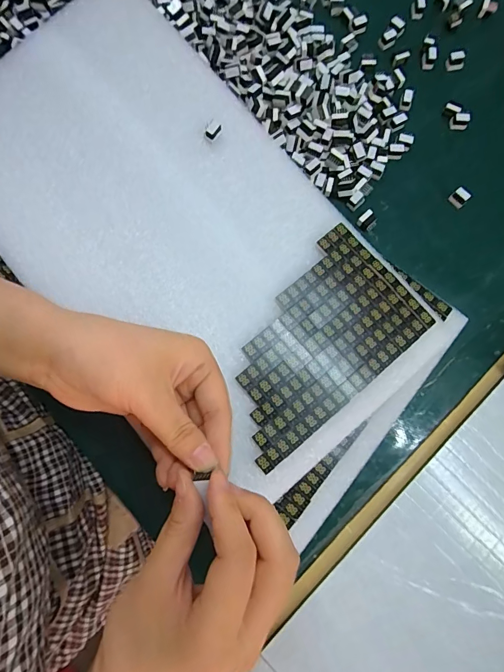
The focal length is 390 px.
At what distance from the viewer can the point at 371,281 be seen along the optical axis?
273 mm

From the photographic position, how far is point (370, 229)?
0.312 meters

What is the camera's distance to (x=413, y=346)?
265 millimetres

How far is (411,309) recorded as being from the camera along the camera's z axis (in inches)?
10.62

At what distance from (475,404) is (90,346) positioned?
265mm

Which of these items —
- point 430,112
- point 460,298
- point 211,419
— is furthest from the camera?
point 430,112

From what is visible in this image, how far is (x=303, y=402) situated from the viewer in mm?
258

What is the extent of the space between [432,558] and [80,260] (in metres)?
0.321

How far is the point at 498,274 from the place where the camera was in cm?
30.5

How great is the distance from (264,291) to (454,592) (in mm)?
240

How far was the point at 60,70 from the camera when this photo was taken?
0.996ft

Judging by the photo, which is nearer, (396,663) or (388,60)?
(396,663)

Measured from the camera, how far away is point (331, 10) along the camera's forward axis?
34.8cm

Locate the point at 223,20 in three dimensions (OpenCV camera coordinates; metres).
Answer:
(-0.024, -0.268, 0.330)

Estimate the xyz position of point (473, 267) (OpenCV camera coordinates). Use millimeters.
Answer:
(176, -54, 307)

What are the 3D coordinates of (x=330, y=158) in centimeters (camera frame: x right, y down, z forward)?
(6.3, -14.2, 31.1)

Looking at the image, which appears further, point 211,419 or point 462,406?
point 462,406

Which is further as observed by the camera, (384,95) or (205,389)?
(384,95)

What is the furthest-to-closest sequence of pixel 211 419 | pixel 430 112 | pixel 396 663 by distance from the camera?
pixel 430 112, pixel 396 663, pixel 211 419

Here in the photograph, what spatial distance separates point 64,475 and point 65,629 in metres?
0.145

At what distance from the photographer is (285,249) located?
28.0 cm

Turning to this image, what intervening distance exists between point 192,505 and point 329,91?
1.048 feet

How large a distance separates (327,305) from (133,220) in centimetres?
15.3
